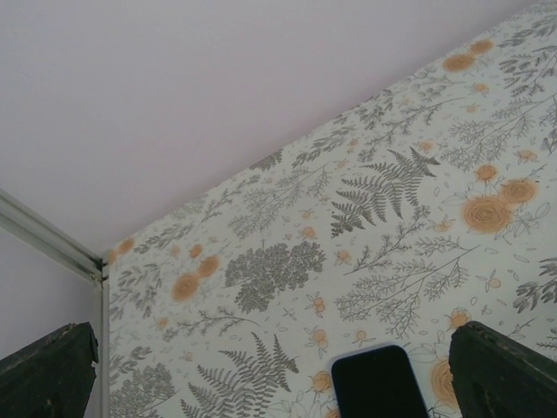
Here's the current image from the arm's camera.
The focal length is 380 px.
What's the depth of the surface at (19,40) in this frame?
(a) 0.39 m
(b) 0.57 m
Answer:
(a) 0.39 m
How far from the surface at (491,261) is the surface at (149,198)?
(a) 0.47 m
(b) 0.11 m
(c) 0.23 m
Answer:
(a) 0.47 m
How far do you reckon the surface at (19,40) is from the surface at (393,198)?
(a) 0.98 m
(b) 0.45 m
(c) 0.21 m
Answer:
(b) 0.45 m
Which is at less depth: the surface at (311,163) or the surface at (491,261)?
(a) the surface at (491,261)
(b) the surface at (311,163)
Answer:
(a) the surface at (491,261)
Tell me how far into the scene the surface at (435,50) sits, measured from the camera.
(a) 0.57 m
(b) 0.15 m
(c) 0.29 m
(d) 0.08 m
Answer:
(a) 0.57 m
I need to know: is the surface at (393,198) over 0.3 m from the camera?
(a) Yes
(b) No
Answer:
(a) Yes
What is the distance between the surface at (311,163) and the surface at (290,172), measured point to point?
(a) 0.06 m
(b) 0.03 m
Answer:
(b) 0.03 m
